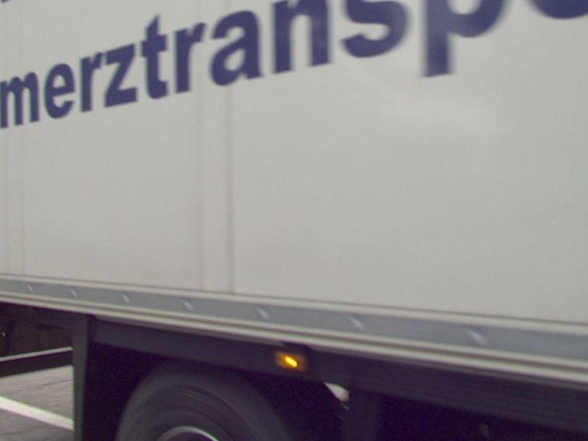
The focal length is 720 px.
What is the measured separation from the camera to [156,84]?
204cm

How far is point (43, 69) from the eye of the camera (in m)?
2.62

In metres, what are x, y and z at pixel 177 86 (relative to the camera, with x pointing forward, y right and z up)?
(2.31, -0.38, 0.42)

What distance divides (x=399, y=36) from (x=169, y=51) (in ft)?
2.62

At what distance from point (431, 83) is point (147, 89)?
985 mm

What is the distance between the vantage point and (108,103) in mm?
2555

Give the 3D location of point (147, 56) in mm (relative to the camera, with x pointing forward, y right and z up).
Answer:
(2129, -433, 478)

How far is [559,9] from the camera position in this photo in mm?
1334

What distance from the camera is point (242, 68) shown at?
83.7 inches

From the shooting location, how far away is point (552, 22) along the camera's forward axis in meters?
1.50

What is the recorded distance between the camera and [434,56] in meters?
1.51

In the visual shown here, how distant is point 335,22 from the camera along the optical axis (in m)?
1.82

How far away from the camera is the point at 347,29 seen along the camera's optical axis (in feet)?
6.05

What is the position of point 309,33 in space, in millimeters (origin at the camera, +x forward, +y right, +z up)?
(1670, 35, 423)
